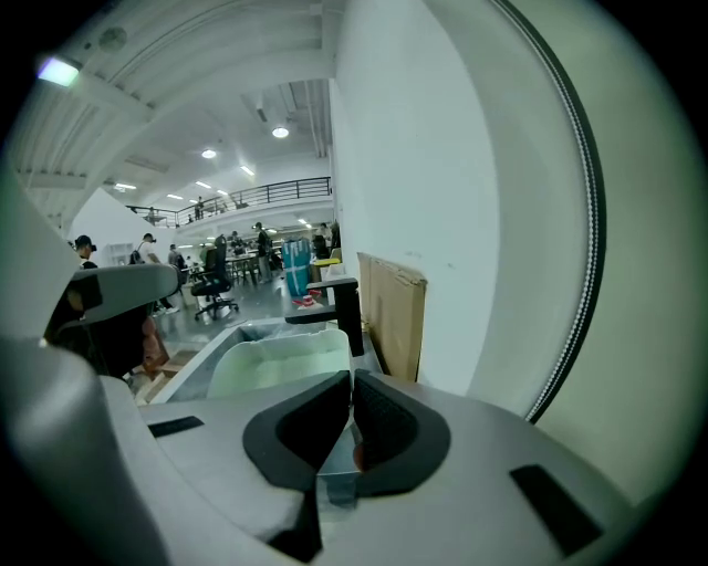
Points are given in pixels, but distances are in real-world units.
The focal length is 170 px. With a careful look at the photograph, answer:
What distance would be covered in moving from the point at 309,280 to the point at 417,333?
277.9 cm

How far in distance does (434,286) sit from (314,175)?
739.6 cm

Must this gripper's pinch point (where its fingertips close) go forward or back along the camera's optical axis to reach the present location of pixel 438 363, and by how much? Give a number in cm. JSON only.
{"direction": "forward", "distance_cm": 6.0}

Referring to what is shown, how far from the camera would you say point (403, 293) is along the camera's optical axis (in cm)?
22.8

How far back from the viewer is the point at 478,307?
107 mm

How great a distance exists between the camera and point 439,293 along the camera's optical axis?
160 millimetres

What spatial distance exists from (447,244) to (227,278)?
278.3 centimetres

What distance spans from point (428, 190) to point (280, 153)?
7.49 m

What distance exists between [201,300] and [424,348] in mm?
3377

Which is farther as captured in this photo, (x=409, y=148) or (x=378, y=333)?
(x=378, y=333)

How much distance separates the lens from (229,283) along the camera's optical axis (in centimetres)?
215.6

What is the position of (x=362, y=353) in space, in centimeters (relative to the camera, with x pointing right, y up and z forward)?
(1.9, -16.2, 37.2)

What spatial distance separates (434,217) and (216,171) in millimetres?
7920

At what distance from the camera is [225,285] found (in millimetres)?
2095

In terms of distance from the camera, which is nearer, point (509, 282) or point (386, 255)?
point (509, 282)

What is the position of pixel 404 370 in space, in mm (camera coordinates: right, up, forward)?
(79, -137, 241)

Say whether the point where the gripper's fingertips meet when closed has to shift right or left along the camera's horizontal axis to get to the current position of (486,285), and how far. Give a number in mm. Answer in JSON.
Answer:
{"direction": "right", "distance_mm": 98}

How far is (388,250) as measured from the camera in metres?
0.34

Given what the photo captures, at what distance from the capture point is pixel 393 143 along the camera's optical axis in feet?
0.74

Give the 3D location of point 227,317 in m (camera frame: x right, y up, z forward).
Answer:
(-1.876, -0.500, 2.097)

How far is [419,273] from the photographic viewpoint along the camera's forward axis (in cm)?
20.0

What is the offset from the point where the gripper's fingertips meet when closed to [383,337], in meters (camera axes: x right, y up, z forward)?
(0.074, -0.071, 0.265)

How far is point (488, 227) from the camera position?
0.292 ft

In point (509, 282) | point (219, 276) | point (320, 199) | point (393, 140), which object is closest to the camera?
point (509, 282)

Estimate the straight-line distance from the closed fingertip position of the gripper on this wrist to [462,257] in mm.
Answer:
121

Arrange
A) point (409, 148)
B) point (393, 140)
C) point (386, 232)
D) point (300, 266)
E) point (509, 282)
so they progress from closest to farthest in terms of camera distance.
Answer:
point (509, 282)
point (409, 148)
point (393, 140)
point (386, 232)
point (300, 266)

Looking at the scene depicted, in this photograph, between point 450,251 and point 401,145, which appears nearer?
point 450,251
